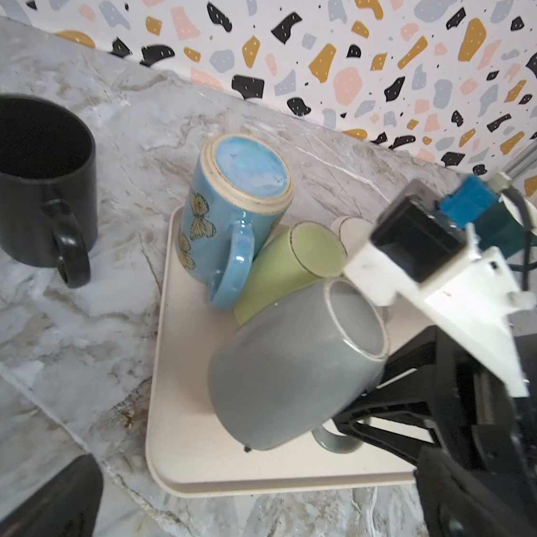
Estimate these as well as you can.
I need the approach-axis distance from the fingertips to the beige tray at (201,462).
=> 10 cm more.
Up or down, in the image from the gripper's camera, to point the fingers at the blue butterfly mug at (242,188)?
=> Go up.
How far is the blue butterfly mug at (242,188) in front of your fingers, counting only the gripper's forward direction?
=> The blue butterfly mug at (242,188): 19 cm.
Gripper pointing at the grey mug at (306,355) with under 1 cm of offset from its axis?
=> no
So how far away from us is the grey mug at (306,355) in this picture?
=> About 17 cm from the camera.
Can you confirm the blue butterfly mug at (242,188) lies to the right of the end effector?
=> no
Is the beige tray sitting left or right of the fingertips?
=> Left!
